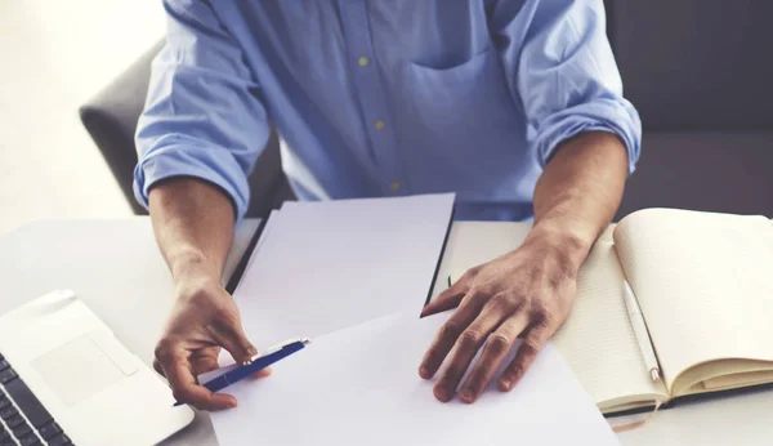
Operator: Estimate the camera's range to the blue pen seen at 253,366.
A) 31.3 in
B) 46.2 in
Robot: A
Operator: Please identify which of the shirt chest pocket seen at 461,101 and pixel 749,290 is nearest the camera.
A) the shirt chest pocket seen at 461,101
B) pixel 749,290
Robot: B
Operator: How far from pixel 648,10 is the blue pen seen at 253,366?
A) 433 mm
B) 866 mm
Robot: B
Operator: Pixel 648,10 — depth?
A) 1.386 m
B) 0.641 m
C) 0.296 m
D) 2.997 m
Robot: A
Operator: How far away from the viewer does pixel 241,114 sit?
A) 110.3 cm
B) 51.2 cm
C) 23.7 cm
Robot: A
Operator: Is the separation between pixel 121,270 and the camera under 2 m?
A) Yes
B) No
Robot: A
